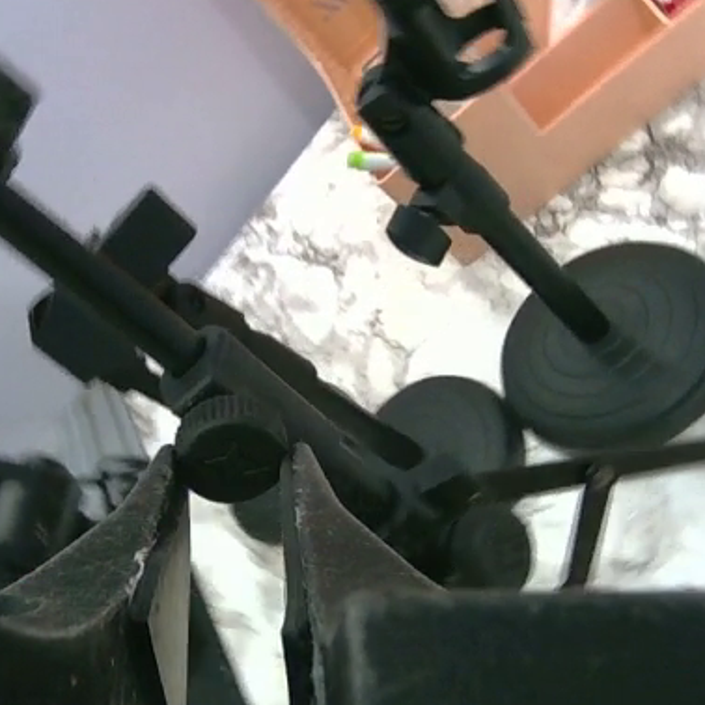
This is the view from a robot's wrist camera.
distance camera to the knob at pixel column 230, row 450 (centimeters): 14
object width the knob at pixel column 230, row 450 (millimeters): 21
